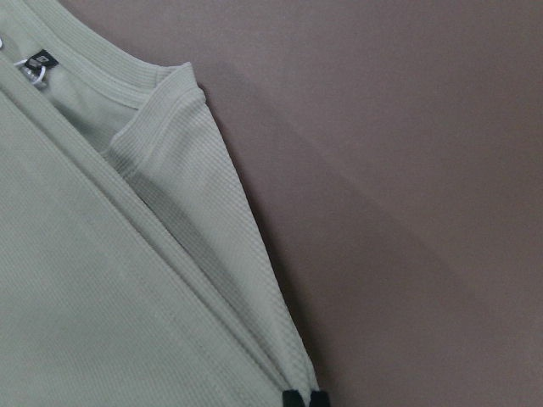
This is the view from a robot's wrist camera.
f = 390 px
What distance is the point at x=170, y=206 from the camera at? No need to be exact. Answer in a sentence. Its depth is about 214 mm.
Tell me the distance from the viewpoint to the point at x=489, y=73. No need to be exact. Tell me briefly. Depth: 195 mm.
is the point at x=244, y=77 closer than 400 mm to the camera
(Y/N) Y
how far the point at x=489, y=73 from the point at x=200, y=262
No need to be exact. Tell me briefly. approx 171 mm
